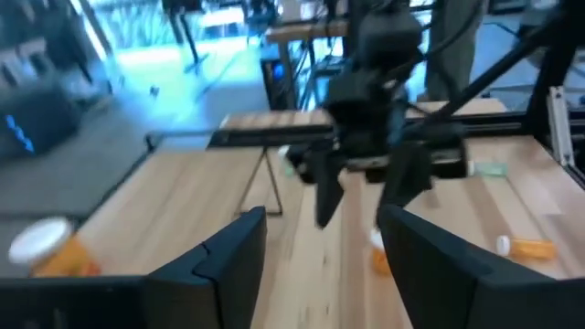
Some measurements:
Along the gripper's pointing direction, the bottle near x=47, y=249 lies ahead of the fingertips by 4.7 inches.
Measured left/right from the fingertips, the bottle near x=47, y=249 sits 9.0 inches left.
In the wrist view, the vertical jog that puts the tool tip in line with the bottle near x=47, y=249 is 4.0 inches down.
